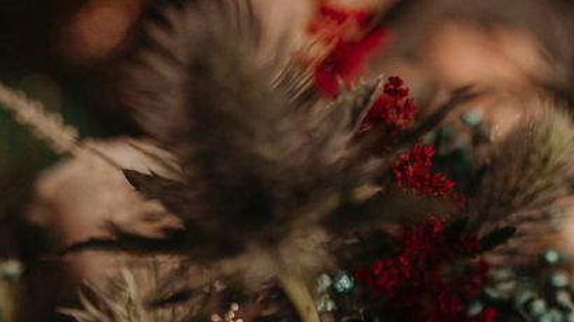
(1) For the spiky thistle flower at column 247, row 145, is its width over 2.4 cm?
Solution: yes
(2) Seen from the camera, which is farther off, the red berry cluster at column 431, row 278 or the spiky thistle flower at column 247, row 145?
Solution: My answer is the red berry cluster.
